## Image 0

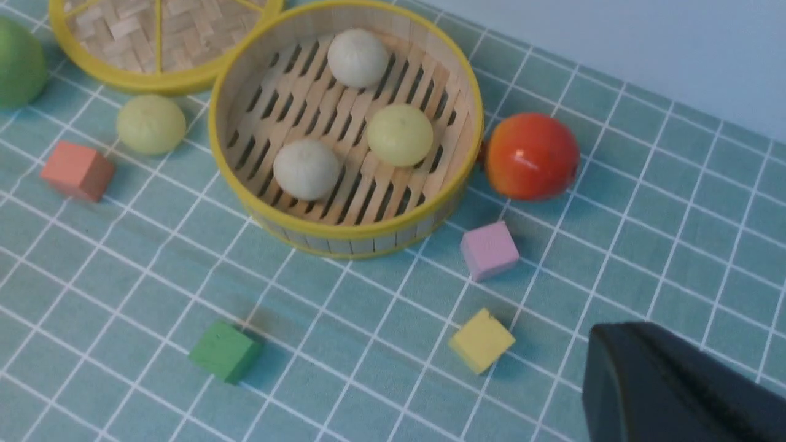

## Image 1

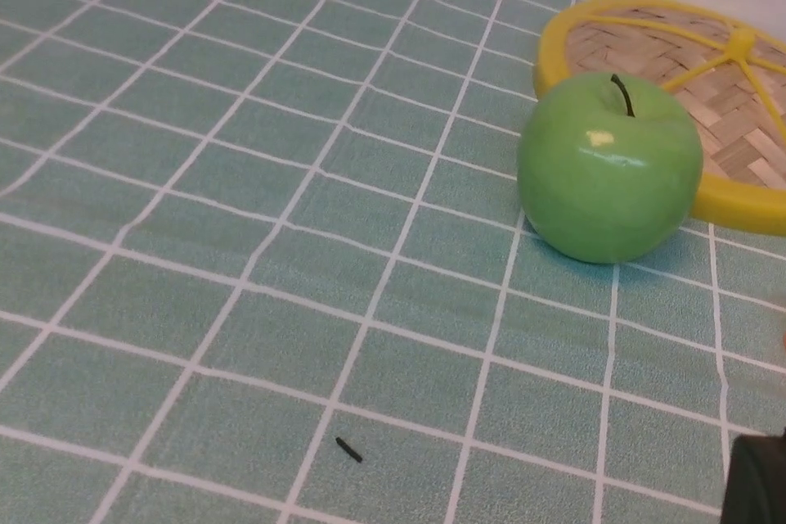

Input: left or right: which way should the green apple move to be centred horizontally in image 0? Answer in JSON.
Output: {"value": "right"}
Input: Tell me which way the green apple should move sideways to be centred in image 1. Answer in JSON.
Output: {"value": "left"}
